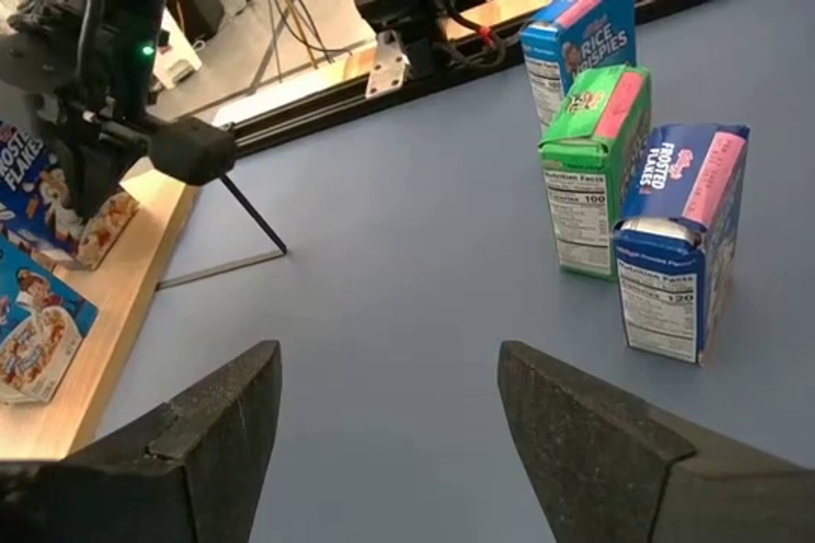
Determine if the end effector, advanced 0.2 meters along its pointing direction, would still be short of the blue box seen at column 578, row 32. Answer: Yes
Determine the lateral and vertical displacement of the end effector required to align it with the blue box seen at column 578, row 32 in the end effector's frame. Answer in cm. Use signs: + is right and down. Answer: [15.6, -10.1]
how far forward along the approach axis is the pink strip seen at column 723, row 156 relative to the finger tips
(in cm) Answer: 12.9
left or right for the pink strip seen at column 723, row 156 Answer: right
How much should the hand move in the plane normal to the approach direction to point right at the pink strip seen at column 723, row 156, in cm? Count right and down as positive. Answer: [16.1, -3.2]
